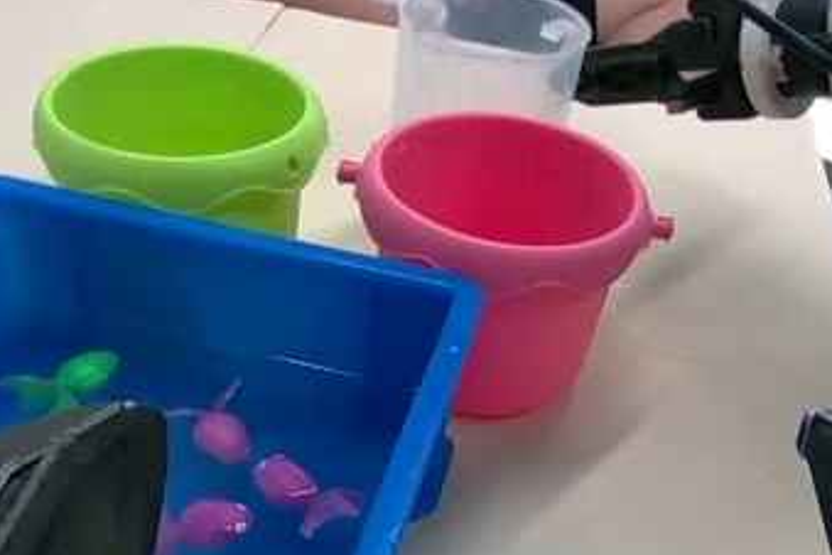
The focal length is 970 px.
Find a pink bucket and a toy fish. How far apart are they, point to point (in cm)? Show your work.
Pink bucket: pixel (514, 202), depth: about 44.5 cm
Toy fish: pixel (82, 374), depth: about 35.6 cm
Gap across the image: about 18.3 cm
Depth gap = 44.5 - 35.6 = 8.9 cm
Straight-line distance = sqrt(gap across the image^2 + depth gap^2) = sqrt(18.3^2 + 8.9^2) = 20.3 cm
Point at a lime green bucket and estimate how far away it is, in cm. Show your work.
Position in the image: (219, 170)
Edges: (43, 95), (319, 156)
Size in the image = sqrt((319 - 43)^2 + (156 - 95)^2) = 283 px
True size: about 11.2 cm
Distance from the camera = focal length * true size / size in the image = 970 * 11.2 / 283 = 38.4 cm
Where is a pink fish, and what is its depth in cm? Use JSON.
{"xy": [283, 482], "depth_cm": 33.4}
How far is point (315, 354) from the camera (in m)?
0.368
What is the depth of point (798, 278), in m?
0.538
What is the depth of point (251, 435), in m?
0.358
